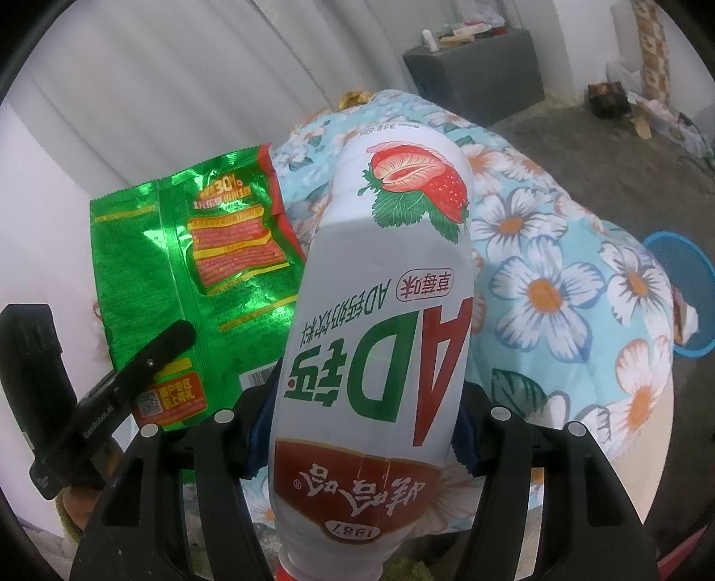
<question>Give me the range from the camera to the surface at (194, 139).</question>
<answer>87.7cm</answer>
<question>Length of the straight line joining the surface at (299, 351) and the surface at (302, 134)?</question>
<answer>37.1cm</answer>
<question>At what distance from the camera does the surface at (252, 71) appear?</question>
<answer>74.5cm</answer>
<question>which one is more distant the surface at (302, 134) or the surface at (355, 237)</question>
<answer>The surface at (302, 134)</answer>
<question>For the surface at (171, 166) and the surface at (299, 351), whose distance to the camera is larger?</question>
<answer>The surface at (171, 166)</answer>
